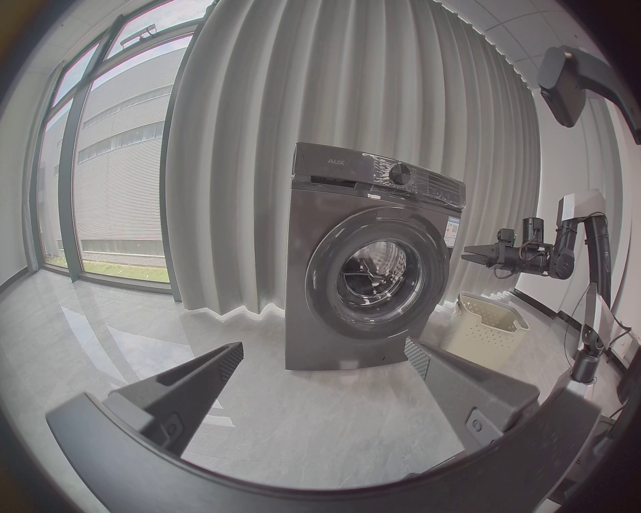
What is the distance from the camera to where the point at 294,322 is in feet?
1.847

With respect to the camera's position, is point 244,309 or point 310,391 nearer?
point 310,391

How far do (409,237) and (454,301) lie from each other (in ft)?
4.160

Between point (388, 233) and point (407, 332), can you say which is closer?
point (388, 233)

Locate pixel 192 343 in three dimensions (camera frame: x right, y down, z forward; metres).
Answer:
(-0.637, 0.439, 0.692)

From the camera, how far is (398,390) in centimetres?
58.3

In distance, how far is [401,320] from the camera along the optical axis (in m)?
0.619

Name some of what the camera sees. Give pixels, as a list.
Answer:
- cream laundry basket [483, 326]

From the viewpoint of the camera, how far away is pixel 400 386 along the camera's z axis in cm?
60.0

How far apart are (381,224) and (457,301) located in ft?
2.160

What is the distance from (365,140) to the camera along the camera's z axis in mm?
808

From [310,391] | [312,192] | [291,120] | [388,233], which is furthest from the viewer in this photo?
[291,120]

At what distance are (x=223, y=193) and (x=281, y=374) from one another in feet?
2.850

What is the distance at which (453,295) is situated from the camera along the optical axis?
1.250 meters

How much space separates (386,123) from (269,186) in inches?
28.21

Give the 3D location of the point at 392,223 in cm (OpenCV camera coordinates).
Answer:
(21.6, -9.7, 48.8)

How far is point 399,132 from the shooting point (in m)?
0.799

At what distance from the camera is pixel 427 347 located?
0.239 ft
